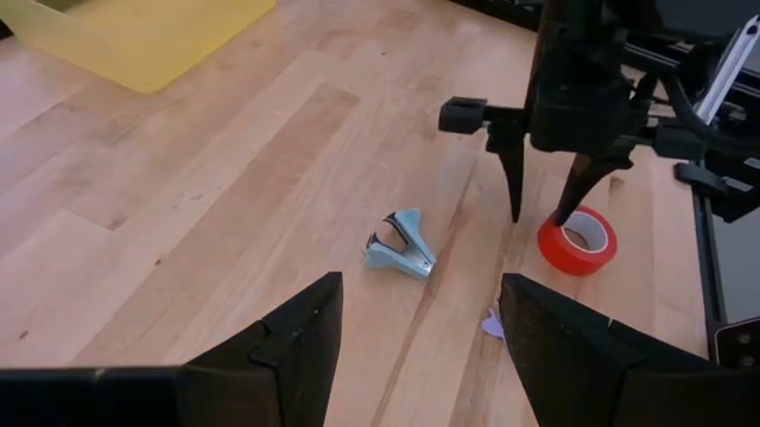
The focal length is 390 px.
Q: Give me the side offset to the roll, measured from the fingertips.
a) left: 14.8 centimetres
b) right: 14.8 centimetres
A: b
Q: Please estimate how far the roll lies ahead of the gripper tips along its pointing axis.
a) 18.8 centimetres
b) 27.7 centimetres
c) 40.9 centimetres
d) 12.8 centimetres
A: a
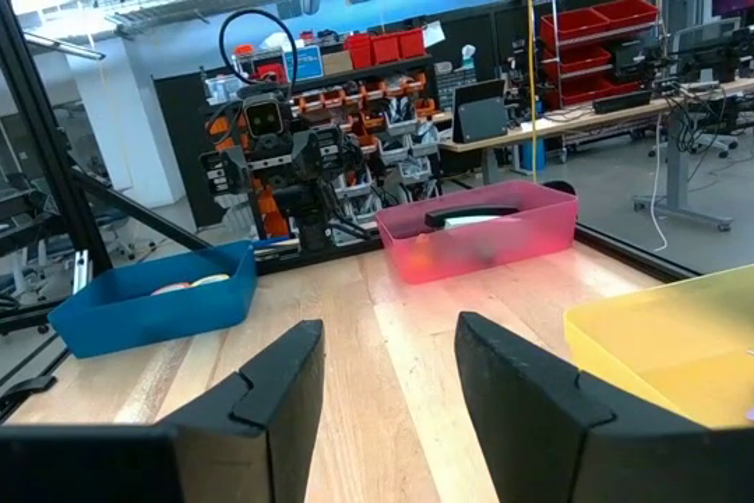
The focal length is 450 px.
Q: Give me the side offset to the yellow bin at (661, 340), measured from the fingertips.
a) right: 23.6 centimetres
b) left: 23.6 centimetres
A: a
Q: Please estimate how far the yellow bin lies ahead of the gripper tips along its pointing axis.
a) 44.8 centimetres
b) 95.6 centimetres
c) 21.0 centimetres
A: c
